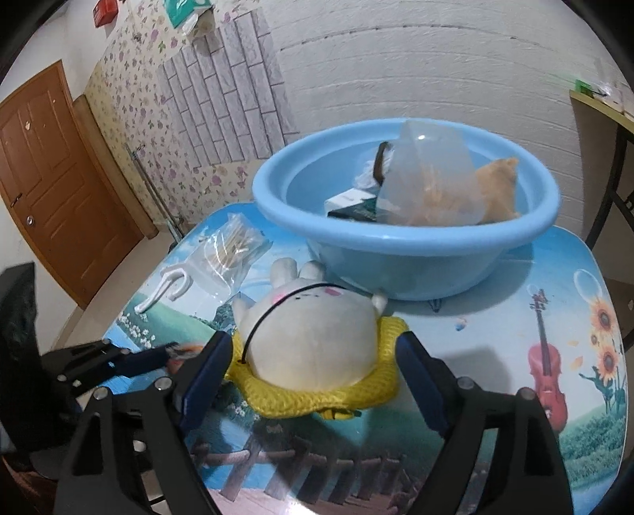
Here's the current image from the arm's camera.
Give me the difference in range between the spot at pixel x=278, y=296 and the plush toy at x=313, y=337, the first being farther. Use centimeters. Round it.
Around 2 centimeters.
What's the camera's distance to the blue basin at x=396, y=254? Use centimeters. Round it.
Around 10 centimeters.
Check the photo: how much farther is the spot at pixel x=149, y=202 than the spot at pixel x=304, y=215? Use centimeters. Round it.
Around 140 centimeters.
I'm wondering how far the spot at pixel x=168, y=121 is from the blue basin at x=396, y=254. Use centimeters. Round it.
Around 130 centimeters.
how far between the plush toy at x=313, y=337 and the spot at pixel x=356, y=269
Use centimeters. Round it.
Around 6 centimeters.
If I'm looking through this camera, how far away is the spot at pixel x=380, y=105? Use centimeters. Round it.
Around 57 centimeters.
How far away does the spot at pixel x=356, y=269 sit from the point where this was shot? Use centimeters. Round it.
Around 16 centimeters.
